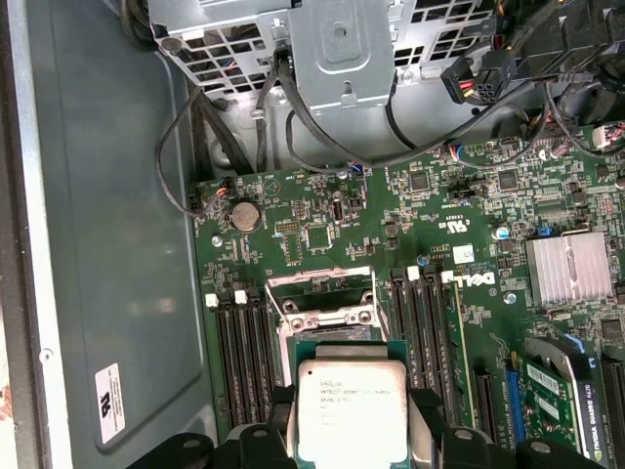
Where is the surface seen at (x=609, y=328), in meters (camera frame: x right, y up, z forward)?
(0.194, -0.058, 0.249)

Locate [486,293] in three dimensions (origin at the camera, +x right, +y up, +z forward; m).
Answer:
(0.117, -0.036, 0.258)

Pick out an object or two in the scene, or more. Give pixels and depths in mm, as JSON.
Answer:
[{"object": "green board", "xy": [322, 209], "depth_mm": 270}]

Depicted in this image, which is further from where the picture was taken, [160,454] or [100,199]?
[100,199]

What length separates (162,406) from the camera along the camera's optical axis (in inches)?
8.32

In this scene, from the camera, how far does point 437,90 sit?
279 mm

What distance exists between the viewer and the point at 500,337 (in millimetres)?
257

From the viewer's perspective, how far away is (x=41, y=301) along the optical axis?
0.13 metres

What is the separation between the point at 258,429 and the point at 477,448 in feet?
0.19

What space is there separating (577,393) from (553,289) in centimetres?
7.6

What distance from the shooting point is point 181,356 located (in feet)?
0.79

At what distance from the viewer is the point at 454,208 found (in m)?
0.26

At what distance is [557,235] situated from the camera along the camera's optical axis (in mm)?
253

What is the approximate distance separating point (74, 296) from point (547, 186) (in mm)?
279

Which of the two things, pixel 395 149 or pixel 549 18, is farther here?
pixel 395 149

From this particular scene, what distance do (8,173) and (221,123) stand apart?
16.9 centimetres

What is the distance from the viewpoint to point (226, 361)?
0.27 meters

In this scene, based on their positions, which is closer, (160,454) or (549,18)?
(160,454)
